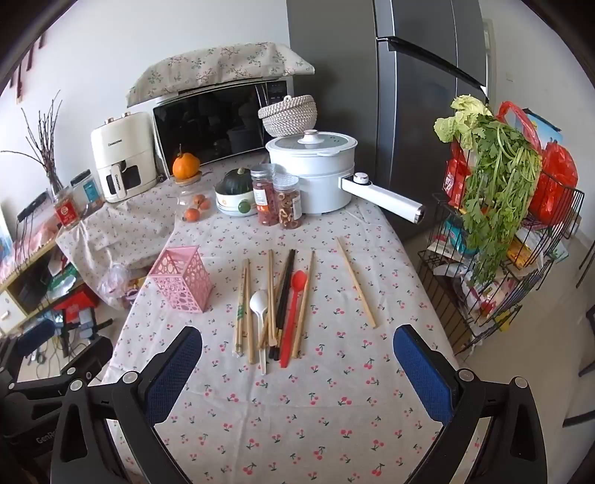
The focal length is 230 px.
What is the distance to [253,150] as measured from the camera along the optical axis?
70.7 centimetres

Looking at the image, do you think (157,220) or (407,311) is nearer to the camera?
(407,311)

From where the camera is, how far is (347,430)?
8.65 inches

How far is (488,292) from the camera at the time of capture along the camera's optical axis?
1.163 feet

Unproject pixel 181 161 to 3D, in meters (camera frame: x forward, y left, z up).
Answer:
(0.511, 0.315, 0.267)

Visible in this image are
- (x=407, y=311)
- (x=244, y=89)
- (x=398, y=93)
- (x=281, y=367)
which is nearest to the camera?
(x=281, y=367)

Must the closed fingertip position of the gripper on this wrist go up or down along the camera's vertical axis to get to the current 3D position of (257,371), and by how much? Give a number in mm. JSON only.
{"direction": "down", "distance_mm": 119}

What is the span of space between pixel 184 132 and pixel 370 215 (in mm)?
604

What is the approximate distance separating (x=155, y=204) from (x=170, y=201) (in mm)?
57

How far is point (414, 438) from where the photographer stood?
0.641ft

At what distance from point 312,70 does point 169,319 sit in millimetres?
794

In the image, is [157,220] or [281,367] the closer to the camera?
[281,367]

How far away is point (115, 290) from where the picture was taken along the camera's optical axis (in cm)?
60.5

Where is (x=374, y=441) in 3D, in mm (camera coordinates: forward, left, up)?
(203, -91, -216)

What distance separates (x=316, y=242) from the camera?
1.653ft

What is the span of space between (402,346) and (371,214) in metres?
0.525

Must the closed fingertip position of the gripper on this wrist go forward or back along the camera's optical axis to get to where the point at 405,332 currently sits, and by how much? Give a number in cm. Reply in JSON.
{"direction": "back", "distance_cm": 3.3}

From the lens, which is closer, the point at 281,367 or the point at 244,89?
the point at 281,367

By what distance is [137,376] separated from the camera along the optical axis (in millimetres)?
62

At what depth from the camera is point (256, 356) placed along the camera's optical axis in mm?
316

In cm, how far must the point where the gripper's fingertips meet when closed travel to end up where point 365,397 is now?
20.2

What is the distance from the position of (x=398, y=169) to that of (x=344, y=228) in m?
0.319

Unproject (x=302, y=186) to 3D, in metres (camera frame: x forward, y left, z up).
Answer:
(0.512, -0.008, 0.176)

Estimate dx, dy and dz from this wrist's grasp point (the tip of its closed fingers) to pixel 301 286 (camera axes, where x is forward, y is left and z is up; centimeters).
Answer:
(28.0, -0.2, -0.6)

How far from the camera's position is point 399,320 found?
0.337 m

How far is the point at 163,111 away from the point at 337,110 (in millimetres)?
594

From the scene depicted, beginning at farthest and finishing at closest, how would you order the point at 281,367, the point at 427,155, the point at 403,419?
the point at 427,155 > the point at 281,367 > the point at 403,419
